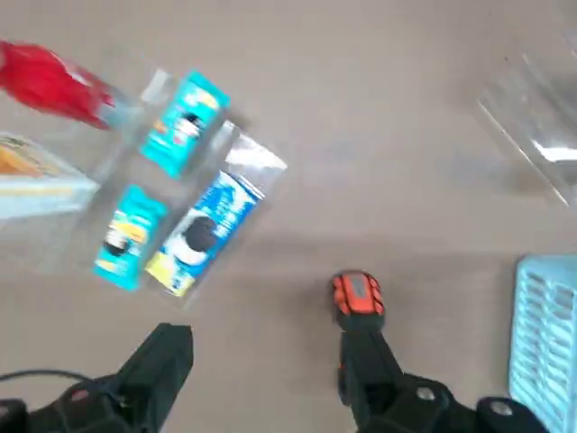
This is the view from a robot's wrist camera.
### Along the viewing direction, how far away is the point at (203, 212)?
Estimated at 0.475m.

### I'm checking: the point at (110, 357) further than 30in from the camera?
nope

